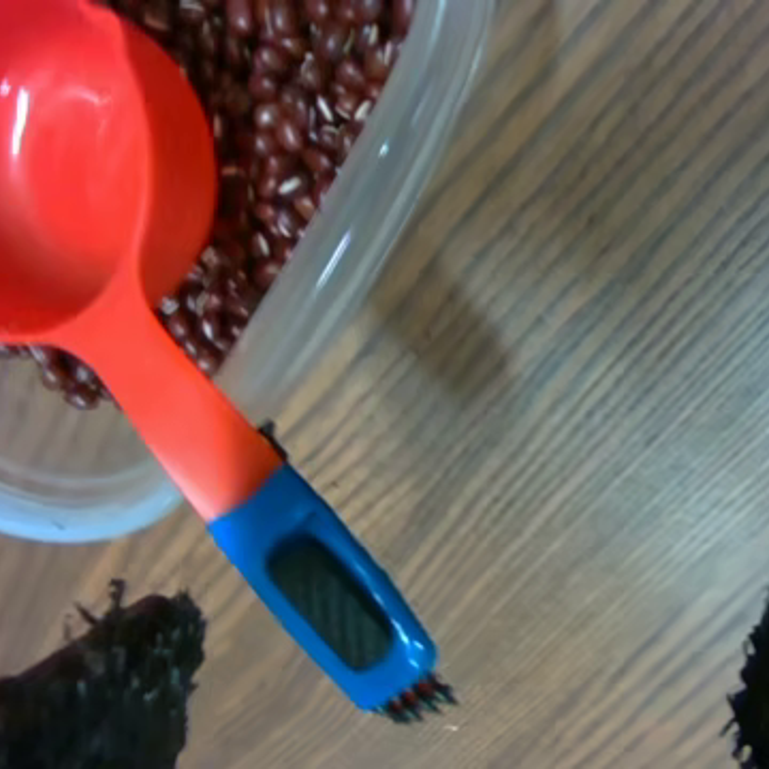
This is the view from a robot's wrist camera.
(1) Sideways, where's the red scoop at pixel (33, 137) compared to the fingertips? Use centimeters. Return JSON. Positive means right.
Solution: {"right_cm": -9.2}
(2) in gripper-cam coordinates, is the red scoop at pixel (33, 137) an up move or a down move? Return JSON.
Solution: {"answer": "up"}
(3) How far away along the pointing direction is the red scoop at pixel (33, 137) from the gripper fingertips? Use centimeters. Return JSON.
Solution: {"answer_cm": 7.7}
